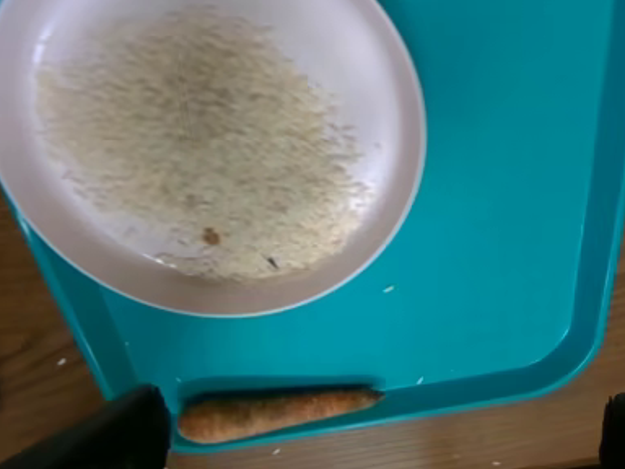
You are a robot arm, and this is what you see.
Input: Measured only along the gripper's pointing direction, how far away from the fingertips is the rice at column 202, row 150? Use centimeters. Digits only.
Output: 15.6
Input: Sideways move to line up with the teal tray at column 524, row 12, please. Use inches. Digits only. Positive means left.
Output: -2.5
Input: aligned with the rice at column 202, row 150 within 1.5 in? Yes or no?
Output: no
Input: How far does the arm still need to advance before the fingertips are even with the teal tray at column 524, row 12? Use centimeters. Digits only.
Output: 19.1
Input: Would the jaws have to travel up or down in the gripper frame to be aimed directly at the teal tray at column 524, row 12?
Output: up
